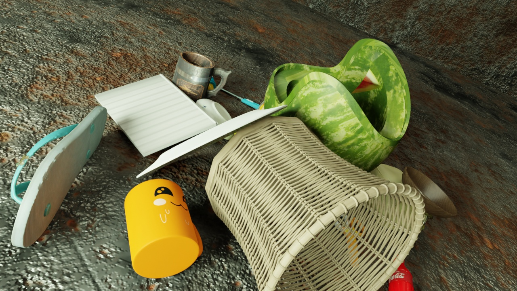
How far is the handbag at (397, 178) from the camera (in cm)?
73.8
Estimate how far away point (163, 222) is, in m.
0.438
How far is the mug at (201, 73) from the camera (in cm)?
79.7
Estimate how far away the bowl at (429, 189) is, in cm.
67.1
